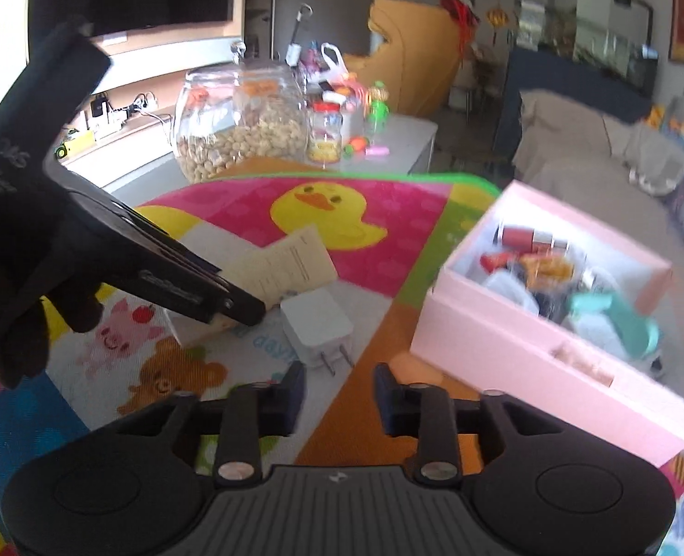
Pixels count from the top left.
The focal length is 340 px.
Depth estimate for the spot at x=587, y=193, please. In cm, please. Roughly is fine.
80 cm

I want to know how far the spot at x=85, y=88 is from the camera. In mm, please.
92 mm

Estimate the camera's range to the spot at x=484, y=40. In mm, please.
3776 mm

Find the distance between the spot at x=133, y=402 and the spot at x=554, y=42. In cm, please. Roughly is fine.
254 cm

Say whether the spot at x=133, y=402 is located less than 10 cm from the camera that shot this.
no

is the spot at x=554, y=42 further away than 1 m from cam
yes

